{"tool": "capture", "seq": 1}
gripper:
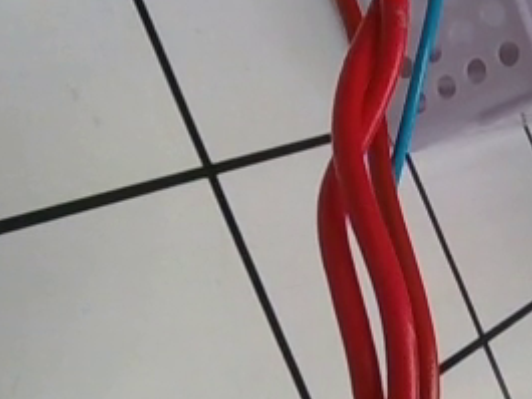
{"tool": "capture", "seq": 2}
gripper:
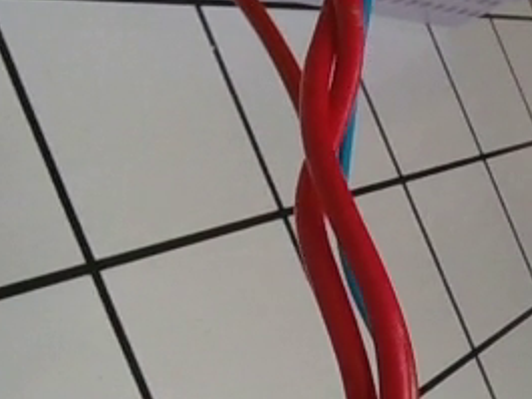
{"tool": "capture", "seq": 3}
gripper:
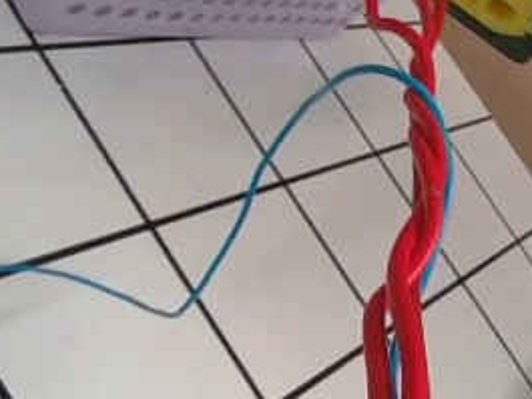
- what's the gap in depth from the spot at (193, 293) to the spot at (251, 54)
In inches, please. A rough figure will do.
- 5 in
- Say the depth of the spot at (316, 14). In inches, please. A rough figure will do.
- 20 in
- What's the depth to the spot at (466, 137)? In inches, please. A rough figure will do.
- 24 in
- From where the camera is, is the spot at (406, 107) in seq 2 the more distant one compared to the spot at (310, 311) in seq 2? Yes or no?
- Yes
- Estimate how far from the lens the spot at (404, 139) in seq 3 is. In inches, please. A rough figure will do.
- 22 in
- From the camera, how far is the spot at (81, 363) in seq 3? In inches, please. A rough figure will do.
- 12 in
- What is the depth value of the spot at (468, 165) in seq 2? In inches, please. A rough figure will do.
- 19 in
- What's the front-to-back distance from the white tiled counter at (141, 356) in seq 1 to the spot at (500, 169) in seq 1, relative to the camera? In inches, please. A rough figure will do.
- 5 in
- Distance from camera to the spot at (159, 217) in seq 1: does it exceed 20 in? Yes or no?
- No
